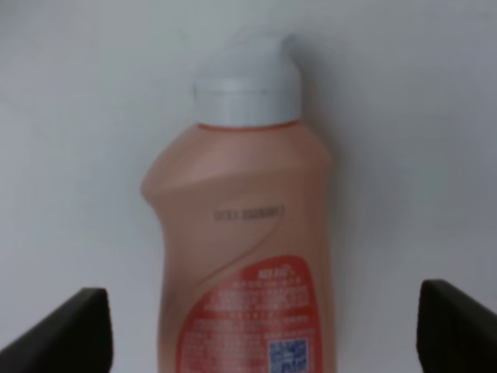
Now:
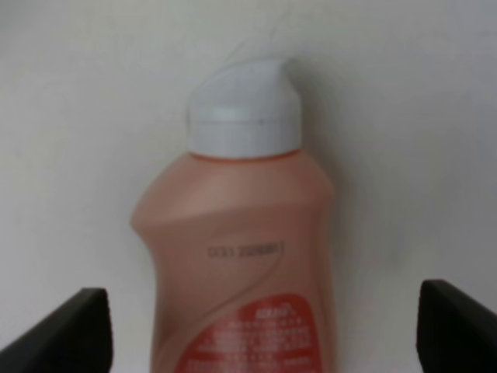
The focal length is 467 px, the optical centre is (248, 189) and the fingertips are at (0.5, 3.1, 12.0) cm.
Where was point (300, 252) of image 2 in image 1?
[300, 216]
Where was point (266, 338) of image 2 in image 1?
[268, 296]
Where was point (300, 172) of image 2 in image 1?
[299, 141]
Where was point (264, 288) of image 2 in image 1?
[266, 249]
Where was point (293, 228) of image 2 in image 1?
[293, 192]
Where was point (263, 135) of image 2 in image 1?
[265, 105]
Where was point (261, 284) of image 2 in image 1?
[263, 246]
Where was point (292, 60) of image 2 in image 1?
[292, 36]
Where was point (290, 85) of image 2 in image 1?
[290, 59]
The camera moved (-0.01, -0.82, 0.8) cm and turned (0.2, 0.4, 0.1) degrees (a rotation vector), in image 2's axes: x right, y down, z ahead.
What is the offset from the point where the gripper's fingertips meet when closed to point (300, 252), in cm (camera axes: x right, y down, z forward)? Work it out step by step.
Same point in image 1: (300, 216)
Lens distortion: small
Corrected for the turn = (300, 216) rotated by (-0.2, -0.4, -0.1) degrees = (297, 218)
Shift in y = 218 - 252 = -34 px
Pixels from centre = 218 - 189 = 29 px
Depth = (focal length * move down - pixels from centre * move ahead) / shift = (467 * (-0.82) - 29 * 0.8) / (-34) = (-382.94 - 23.2) / (-34) = -406.14 / (-34) = 11.9 cm
Right of the camera = (x - centre x) * depth / focal length = (300 - 248) * 11.9 / 467 = 1.3 cm
Down from the camera = (y - centre y) * depth / focal length = (252 - 189) * 11.9 / 467 = 1.6 cm
From the fingertips = (right, down, depth) - fingertips = (1.3, 1.6, 11.9) - (0.5, 3.1, 12.0) = (0.8, -1.5, -0.1) cm
Would closing now pinch that exact spot? maybe
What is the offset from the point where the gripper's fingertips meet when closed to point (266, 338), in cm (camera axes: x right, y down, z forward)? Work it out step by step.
Same point in image 1: (268, 296)
Lens distortion: small
Corrected for the turn = (268, 296) rotated by (-0.2, -0.4, -0.1) degrees = (265, 298)
Shift in y = 298 - 338 = -40 px
Pixels from centre = 298 - 189 = 109 px
Depth = (focal length * move down - pixels from centre * move ahead) / shift = (467 * (-0.82) - 109 * 0.8) / (-40) = (-382.94 - 87.2) / (-40) = -470.14 / (-40) = 11.8 cm
Right of the camera = (x - centre x) * depth / focal length = (266 - 248) * 11.8 / 467 = 0.5 cm
Down from the camera = (y - centre y) * depth / focal length = (338 - 189) * 11.8 / 467 = 3.8 cm
From the fingertips = (right, down, depth) - fingertips = (0.5, 3.8, 11.8) - (0.5, 3.1, 12.0) = (0.0, 0.7, -0.2) cm
Would closing now pinch that exact spot? yes
